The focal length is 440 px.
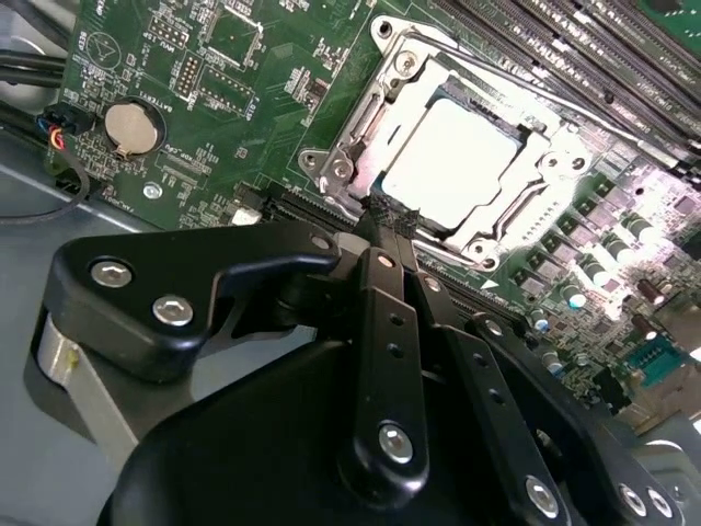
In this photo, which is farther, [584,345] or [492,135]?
[584,345]

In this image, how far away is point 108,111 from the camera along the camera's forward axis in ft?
0.537

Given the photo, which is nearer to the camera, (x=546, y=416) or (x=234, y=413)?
(x=234, y=413)

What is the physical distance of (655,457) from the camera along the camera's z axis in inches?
7.74

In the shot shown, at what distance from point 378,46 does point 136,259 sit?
11.8 cm

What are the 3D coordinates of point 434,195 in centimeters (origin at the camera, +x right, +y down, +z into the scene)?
(3.5, -2.6, 17.6)

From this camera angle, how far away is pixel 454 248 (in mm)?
191

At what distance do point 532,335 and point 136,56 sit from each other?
8.23 inches

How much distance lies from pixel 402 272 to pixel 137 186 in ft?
0.424

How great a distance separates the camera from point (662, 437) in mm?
209

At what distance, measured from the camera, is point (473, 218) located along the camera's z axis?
7.18 inches

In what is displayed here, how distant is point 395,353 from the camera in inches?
3.31

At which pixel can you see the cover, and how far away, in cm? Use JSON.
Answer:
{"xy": [451, 162], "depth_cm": 16.8}

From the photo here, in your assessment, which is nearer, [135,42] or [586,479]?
[586,479]

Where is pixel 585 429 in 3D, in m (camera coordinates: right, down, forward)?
(0.049, 0.035, 0.090)

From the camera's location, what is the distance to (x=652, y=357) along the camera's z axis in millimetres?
222

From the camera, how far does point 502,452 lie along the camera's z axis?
0.069m

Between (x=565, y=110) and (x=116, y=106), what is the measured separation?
17.0cm
